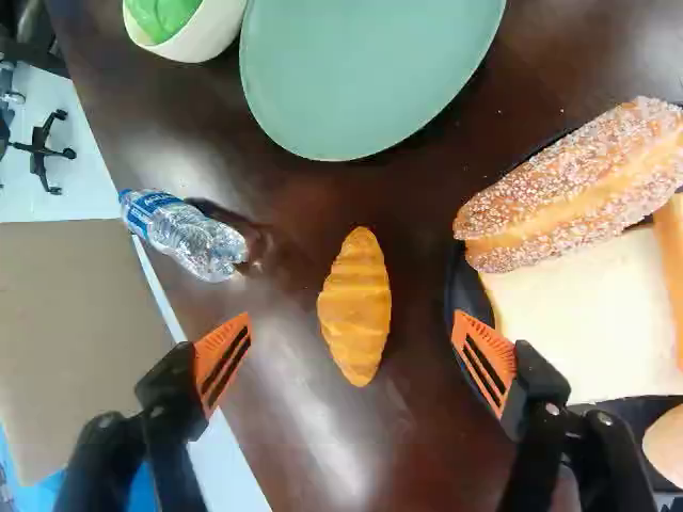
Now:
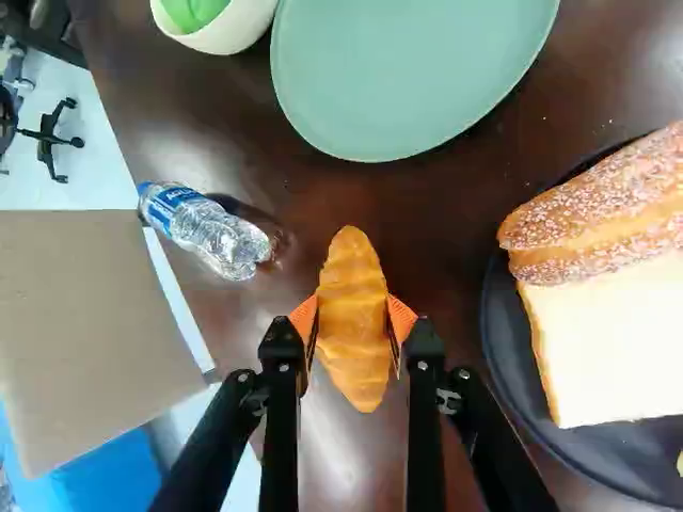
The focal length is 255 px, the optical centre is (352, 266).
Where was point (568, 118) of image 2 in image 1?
[521, 111]
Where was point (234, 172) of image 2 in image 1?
[213, 176]
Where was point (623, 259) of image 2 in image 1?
[566, 243]
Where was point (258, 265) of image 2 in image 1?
[237, 266]
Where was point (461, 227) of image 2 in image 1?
[425, 221]
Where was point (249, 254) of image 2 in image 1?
[225, 255]
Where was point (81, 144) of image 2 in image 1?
[73, 155]
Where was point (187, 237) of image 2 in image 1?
[164, 241]
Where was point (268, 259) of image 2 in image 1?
[246, 260]
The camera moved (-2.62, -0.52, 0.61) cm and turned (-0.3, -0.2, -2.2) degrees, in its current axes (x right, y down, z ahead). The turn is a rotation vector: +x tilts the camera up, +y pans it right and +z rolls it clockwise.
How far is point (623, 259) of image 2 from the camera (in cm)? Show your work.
Same point in image 1: (566, 243)
Lens distortion: too large to triangulate
Estimated depth ≈ 13.2 cm
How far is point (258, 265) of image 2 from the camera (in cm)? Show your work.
Same point in image 1: (237, 266)
Lens distortion: small
Without the rotation = (237, 266) rotated by (0.3, 0.2, 2.2) degrees = (238, 260)
Disparity in x = 238 - 258 = -20 px
Pixels from centre = 238 - 352 = -114 px
Depth = (focal length × move right - pixels from centre × move ahead) / disparity = (255 × (-2.62) - (-114) × 0.61) / (-20) = (-668.1 - (-69.54)) / (-20) = -598.56 / (-20) = 29.9 cm
